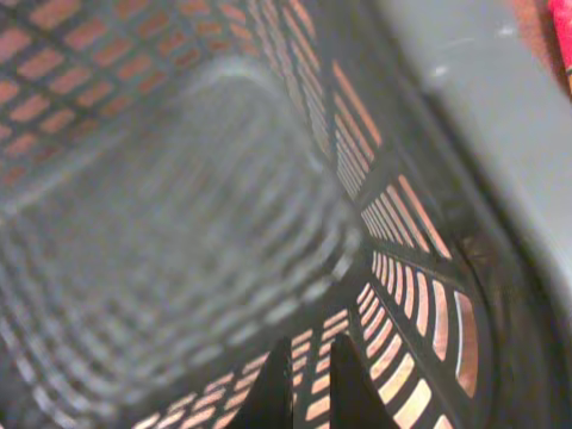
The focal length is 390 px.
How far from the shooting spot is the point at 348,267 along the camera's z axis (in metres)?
0.308

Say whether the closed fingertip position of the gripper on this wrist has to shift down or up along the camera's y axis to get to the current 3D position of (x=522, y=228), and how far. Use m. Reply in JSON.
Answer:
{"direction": "up", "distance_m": 0.032}

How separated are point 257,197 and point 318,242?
0.205 feet

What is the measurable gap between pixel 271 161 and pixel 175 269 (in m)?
0.123

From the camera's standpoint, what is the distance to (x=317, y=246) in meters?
0.314

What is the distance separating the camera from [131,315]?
34.6 cm

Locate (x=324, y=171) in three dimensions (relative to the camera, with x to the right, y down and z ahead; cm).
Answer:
(3.2, -3.5, 31.0)

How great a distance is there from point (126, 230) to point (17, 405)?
0.613 feet

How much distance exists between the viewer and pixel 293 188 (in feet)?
1.040

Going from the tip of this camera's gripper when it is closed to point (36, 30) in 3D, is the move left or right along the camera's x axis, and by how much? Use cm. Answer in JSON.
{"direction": "left", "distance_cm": 15.2}

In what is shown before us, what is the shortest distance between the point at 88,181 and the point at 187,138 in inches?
3.87

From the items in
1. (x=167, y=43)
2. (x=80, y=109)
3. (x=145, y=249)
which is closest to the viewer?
(x=167, y=43)

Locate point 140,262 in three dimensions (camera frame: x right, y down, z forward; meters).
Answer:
(-0.125, 0.042, 0.344)

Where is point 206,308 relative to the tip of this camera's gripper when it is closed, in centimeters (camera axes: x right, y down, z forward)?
(-7.4, 4.4, 23.8)

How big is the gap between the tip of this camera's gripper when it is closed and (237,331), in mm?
245

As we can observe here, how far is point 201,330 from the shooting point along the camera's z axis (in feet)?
1.093

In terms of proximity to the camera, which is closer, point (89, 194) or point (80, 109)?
point (80, 109)

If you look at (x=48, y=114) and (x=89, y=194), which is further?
(x=89, y=194)

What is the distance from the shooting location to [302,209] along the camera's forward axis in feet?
1.036

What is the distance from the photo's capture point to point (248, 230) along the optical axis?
0.325 metres

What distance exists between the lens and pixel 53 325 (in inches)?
14.23

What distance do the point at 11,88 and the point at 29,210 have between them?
136 mm

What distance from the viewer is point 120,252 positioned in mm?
348

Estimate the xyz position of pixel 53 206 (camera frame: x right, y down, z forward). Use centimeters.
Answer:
(-20.6, -0.7, 36.1)

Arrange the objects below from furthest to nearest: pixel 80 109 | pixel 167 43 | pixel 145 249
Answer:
pixel 145 249 → pixel 80 109 → pixel 167 43

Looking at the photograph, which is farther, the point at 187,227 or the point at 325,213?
the point at 187,227

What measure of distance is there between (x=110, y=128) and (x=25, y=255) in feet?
0.464
